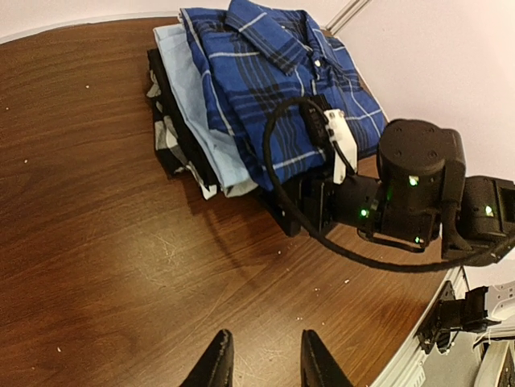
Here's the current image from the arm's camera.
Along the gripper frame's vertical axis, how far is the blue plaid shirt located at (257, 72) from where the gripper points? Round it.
up by 4 inches
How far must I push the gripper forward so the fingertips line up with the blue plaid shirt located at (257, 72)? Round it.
8 inches
